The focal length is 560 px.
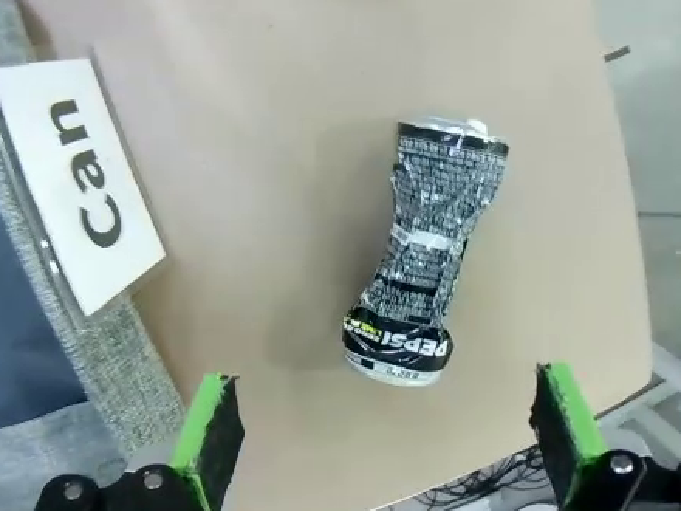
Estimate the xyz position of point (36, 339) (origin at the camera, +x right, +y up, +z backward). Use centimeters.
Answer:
(-17.0, -4.9, -28.0)

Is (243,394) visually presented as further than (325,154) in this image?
Yes

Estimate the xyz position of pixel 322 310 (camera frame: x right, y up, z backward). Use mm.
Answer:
(-10, -30, -304)

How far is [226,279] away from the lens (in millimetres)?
293

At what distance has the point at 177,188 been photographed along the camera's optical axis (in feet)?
0.907

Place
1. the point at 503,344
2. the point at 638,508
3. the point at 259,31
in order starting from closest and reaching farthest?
1. the point at 638,508
2. the point at 259,31
3. the point at 503,344

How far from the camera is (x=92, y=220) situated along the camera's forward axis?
22.8 cm

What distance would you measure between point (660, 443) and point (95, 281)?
145.9cm

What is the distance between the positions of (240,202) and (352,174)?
0.059 metres

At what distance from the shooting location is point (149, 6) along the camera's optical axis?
251 mm

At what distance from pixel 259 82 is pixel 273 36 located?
2.4 centimetres

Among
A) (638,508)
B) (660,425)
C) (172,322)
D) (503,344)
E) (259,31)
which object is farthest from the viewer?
(660,425)

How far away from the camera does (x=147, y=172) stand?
27.2 centimetres

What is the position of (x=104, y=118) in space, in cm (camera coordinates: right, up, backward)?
(-11.6, 6.5, -25.2)

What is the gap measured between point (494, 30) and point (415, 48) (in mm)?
46

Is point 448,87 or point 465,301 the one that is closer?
point 448,87

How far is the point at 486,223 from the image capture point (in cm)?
30.4

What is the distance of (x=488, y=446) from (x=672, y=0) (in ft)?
4.159

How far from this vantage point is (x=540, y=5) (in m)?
0.275

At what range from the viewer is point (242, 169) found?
279 millimetres

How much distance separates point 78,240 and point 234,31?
126 millimetres

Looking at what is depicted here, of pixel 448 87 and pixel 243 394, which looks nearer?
pixel 448 87

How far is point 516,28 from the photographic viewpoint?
0.277 meters
